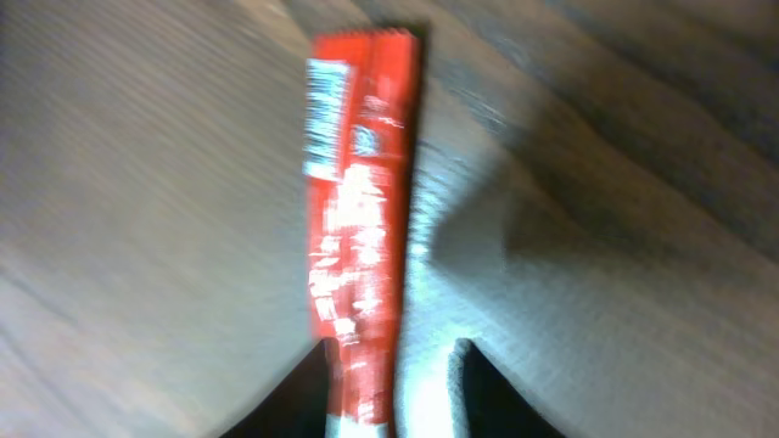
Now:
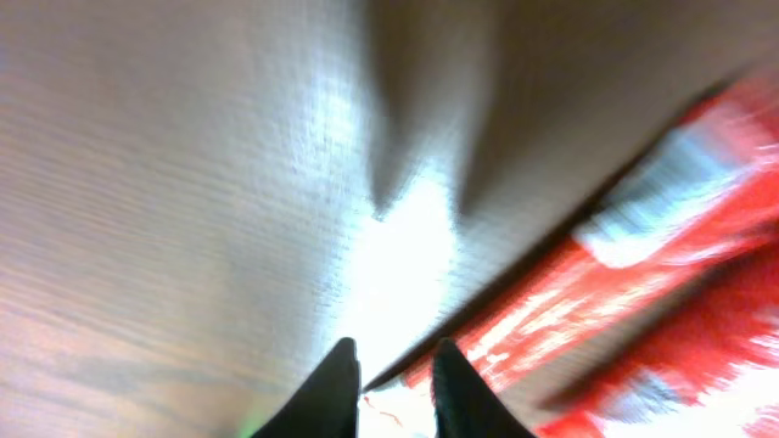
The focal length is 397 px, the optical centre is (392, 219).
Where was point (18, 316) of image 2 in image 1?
[129, 370]
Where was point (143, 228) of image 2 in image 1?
[249, 340]
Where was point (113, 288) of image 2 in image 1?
[205, 375]
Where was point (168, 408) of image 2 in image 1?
out of view
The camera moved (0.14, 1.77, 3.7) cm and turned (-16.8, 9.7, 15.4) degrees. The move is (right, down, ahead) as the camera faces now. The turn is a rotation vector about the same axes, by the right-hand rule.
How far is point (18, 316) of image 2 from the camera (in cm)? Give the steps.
Match in image 1: (129, 370)
Lens distortion: small
Corrected for the turn = (129, 370) rotated by (16.8, -9.7, -15.4) degrees = (90, 332)
Parallax in x = 90 - 18 = 72 px
Pixels from centre = 90 - 392 = -302 px
Depth = (focal length × move right - pixels from centre × move ahead) / parallax = (397 × 0.14 - (-302) × 3.7) / 72 = (55.58 - (-1117.4)) / 72 = 1172.98 / 72 = 16.3 cm
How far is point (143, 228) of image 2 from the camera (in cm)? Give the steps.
Match in image 1: (249, 340)
Lens distortion: small
Corrected for the turn = (249, 340) rotated by (16.8, -9.7, -15.4) degrees = (203, 268)
Parallax in x = 203 - 143 = 60 px
Pixels from centre = 203 - 392 = -189 px
Depth = (focal length × move right - pixels from centre × move ahead) / parallax = (397 × 0.14 - (-189) × 3.7) / 60 = (55.58 - (-699.3)) / 60 = 754.88 / 60 = 12.6 cm
